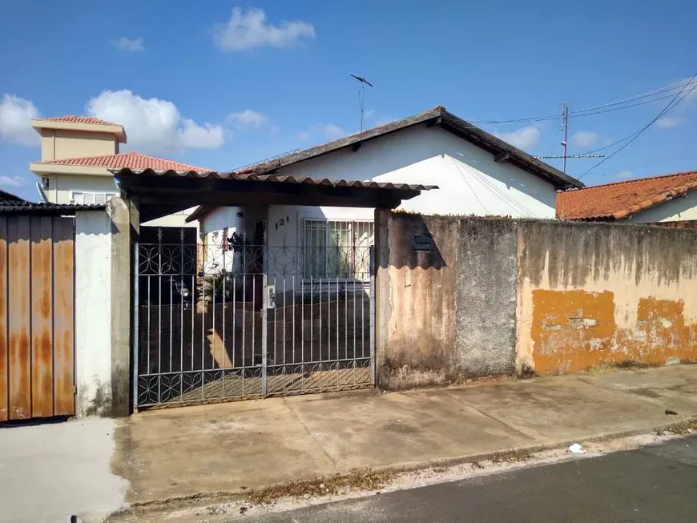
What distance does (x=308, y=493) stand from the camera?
446cm

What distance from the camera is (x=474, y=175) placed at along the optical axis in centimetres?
1184

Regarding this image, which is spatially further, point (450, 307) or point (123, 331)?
point (450, 307)

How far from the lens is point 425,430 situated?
5934 mm

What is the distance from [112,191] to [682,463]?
21958mm

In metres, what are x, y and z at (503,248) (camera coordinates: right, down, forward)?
(2.45, -0.20, 8.15)

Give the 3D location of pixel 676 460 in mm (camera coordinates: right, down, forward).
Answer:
(3431, 2078, 5395)

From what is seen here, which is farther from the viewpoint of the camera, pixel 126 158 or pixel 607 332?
pixel 126 158

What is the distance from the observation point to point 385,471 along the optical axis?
16.0 ft

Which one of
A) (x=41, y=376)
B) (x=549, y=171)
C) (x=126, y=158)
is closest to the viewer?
(x=41, y=376)

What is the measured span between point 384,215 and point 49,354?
14.8 feet

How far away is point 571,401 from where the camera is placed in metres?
7.24

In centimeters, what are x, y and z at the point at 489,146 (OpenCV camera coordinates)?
(319, -260, 1172)

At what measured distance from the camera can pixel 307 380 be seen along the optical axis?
753cm

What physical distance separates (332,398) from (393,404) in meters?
0.84

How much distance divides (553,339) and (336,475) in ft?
17.1

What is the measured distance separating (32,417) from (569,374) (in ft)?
25.7

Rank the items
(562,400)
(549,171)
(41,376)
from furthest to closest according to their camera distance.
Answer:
(549,171) > (562,400) > (41,376)

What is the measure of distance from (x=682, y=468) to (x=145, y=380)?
238 inches

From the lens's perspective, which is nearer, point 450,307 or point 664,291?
point 450,307

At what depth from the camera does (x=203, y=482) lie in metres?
4.49

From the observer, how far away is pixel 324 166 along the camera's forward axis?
10297mm

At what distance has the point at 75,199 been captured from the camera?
69.1 ft
